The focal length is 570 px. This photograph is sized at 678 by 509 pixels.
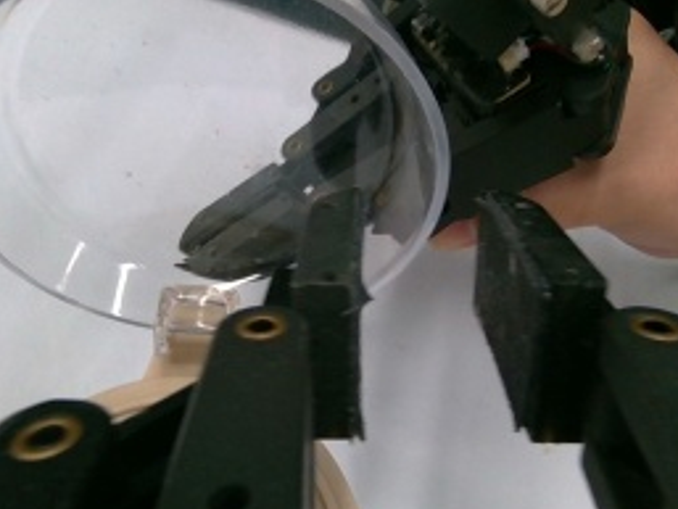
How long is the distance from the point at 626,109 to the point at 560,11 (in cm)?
6.1

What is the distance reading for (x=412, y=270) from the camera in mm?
268

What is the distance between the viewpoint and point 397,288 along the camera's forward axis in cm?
26.1

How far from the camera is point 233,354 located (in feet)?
0.223

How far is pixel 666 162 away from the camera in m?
0.158

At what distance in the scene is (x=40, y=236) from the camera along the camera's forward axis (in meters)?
0.105

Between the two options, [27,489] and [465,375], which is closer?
[27,489]

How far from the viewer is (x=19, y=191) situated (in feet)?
0.327

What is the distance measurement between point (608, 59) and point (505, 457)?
0.164m

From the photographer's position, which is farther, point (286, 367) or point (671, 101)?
point (671, 101)

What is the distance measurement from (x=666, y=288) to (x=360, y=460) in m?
0.189

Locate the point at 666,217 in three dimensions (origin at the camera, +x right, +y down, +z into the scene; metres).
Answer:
(0.098, -0.011, 0.167)

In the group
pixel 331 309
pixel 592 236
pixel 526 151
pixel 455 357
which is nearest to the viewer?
pixel 331 309

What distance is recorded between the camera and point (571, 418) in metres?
0.082

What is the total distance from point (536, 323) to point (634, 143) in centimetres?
10.6

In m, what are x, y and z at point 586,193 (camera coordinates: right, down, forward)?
(0.072, -0.017, 0.161)

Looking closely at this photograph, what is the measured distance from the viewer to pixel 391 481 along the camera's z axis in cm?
22.0

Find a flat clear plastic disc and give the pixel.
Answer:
[135, 112]
